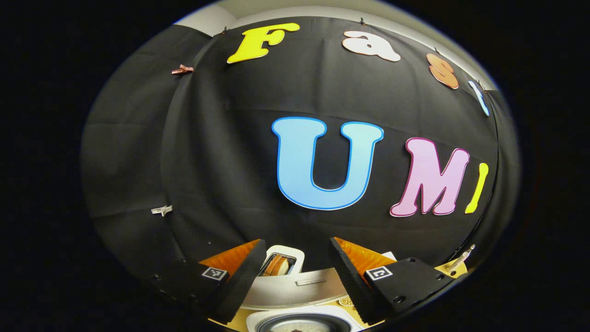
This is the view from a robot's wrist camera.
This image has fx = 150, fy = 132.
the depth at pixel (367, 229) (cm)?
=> 41.6 cm.
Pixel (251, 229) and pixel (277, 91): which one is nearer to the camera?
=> Pixel (277, 91).
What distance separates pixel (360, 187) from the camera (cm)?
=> 40.6 cm.
